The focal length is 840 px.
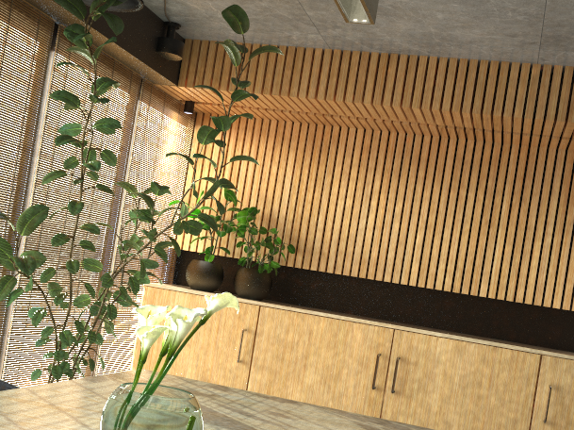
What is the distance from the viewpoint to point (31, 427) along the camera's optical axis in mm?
2634

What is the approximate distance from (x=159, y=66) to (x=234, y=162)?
165cm

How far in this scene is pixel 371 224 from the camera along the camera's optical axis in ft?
26.5

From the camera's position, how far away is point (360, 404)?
24.0ft

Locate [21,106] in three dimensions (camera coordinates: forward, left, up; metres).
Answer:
(5.88, 1.89, 0.77)

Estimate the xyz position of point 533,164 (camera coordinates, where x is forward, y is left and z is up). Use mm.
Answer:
(7784, -2227, 452)

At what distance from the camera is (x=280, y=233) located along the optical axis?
8.29m

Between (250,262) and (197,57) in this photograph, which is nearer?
(197,57)

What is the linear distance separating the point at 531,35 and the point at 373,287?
302 centimetres

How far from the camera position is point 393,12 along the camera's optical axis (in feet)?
19.8

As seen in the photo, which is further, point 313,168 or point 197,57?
point 313,168

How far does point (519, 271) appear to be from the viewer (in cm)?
790

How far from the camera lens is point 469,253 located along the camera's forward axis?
25.7 feet

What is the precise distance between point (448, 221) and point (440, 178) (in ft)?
1.33

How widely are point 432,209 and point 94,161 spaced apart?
362cm

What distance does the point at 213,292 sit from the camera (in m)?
8.04

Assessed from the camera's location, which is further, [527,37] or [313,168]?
[313,168]

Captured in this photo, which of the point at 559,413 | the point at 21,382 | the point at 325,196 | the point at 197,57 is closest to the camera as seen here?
the point at 21,382

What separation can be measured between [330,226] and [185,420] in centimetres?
601

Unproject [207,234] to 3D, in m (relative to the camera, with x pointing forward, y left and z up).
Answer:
(8.48, 0.81, -0.20)

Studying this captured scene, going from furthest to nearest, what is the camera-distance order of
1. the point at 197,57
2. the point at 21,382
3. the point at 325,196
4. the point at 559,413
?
the point at 325,196
the point at 197,57
the point at 559,413
the point at 21,382

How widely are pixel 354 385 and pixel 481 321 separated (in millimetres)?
1445

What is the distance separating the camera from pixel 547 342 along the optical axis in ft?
25.5
